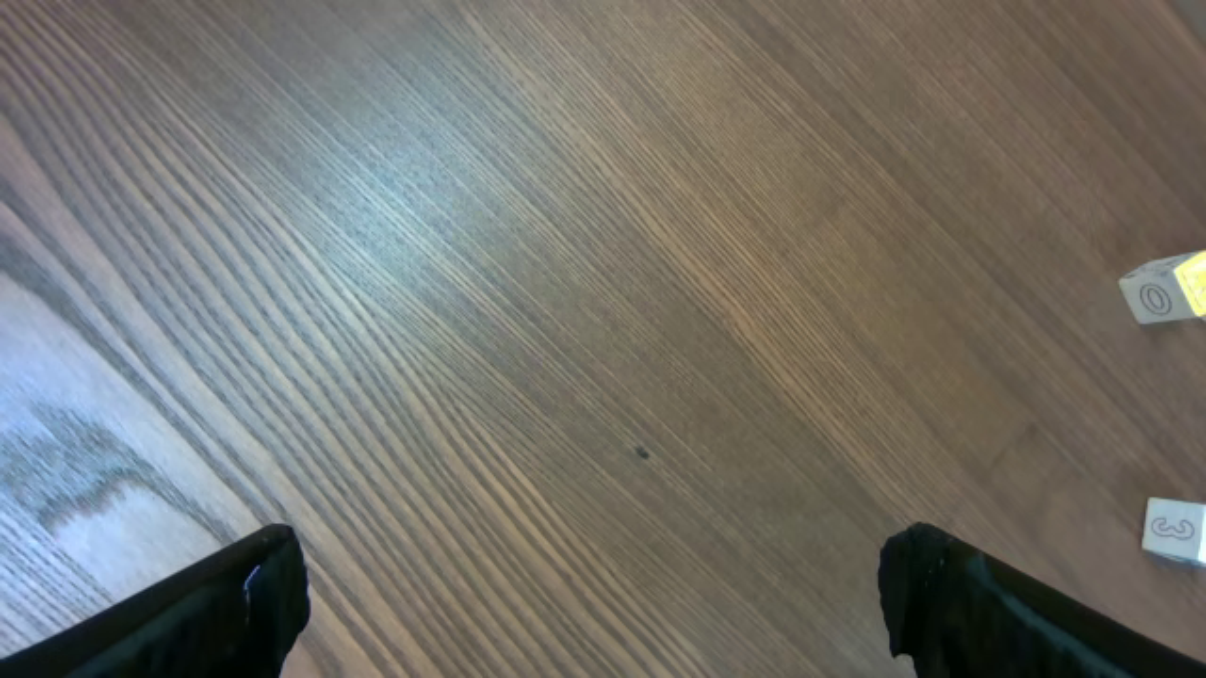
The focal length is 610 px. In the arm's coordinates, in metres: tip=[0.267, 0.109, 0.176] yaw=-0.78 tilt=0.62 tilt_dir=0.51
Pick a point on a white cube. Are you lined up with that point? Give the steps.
White cube: pixel (1174, 524)
Spot straight below the gripper: (519, 468)
Error right in the image ≈ 0.358 m
Error up in the image ≈ -0.030 m
Image right, in the arm's axes = (cos(yaw), sin(yaw)) = (cos(-0.78), sin(-0.78)) = (0.711, -0.703)
Image up, in the arm's axes = (-sin(yaw), cos(yaw)) = (0.703, 0.711)
Move = error right × image right + error up × image up = 0.358 × (0.711, -0.703) + (-0.030) × (0.703, 0.711) = (0.233, -0.273) m
Target = tip + move = (0.267, 0.109) + (0.233, -0.273) = (0.500, -0.164) m
Distance to move = √(0.233² + (-0.273)²) = 0.359 m
Lined up (within 0.02 m)? 0.359 ≥ 0.02, so no
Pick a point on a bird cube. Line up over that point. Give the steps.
Bird cube: pixel (1161, 285)
Spot straight below the gripper: (519, 468)
Error right in the image ≈ 0.357 m
Error up in the image ≈ 0.103 m
Image right, in the arm's axes = (cos(yaw), sin(yaw)) = (cos(-0.78), sin(-0.78)) = (0.711, -0.703)
Image up, in the arm's axes = (-sin(yaw), cos(yaw)) = (0.703, 0.711)
Move = error right × image right + error up × image up = 0.357 × (0.711, -0.703) + 0.103 × (0.703, 0.711) = (0.326, -0.178) m
Target = tip + move = (0.267, 0.109) + (0.326, -0.178) = (0.593, -0.069) m
Distance to move = √(0.326² + (-0.178)²) = 0.371 m
Lined up before moving (within 0.02 m)? 0.371 ≥ 0.02, so no
